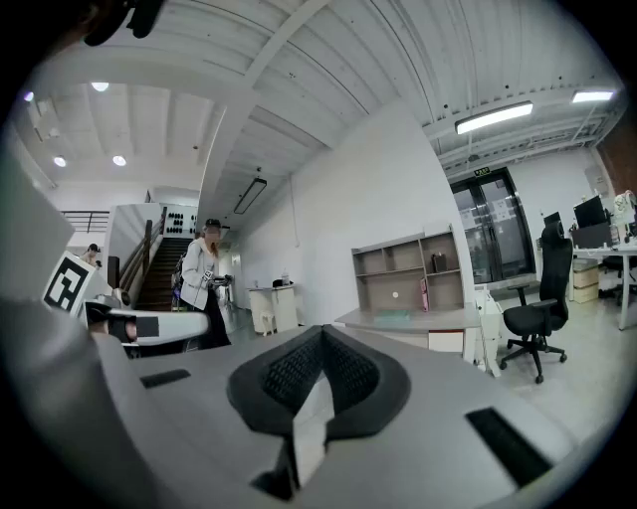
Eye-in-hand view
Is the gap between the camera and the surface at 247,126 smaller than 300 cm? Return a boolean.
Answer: True
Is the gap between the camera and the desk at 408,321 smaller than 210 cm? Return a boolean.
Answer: True
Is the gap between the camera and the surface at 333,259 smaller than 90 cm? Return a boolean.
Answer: False
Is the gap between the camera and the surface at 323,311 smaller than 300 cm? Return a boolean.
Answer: True
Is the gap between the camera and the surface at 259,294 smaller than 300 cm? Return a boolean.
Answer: True
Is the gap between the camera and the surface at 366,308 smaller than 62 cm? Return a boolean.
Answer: False
